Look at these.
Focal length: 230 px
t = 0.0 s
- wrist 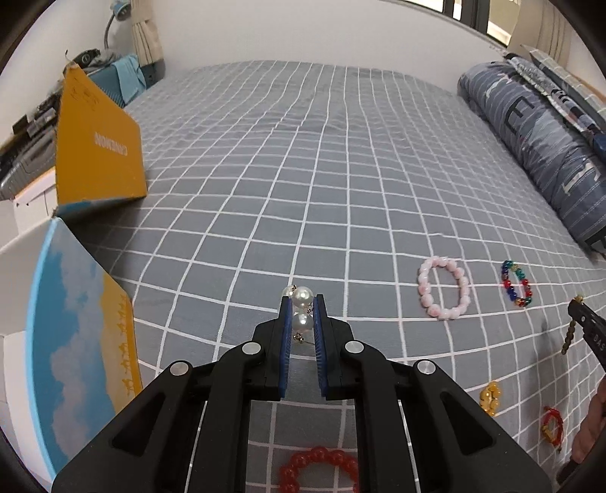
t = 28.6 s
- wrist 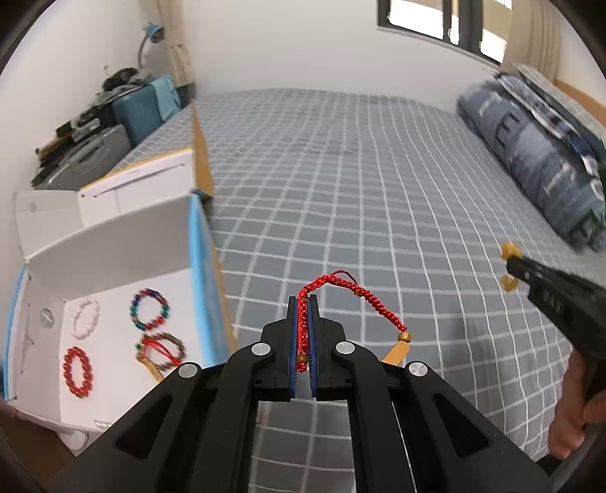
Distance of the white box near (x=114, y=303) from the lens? 25.7 centimeters
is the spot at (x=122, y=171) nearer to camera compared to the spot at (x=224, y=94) Yes
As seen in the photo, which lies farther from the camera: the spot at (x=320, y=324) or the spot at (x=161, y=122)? The spot at (x=161, y=122)
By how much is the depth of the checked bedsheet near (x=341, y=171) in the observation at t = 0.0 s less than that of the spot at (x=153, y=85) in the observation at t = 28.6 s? 38.6 centimeters
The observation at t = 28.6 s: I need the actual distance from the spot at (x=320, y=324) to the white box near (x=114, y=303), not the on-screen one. 33.5 centimeters
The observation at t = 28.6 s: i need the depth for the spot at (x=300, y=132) 68.7 centimeters
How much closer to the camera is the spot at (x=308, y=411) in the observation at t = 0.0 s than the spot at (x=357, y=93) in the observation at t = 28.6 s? 77.9 centimeters
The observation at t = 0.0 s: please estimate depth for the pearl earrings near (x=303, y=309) 12.1 centimeters
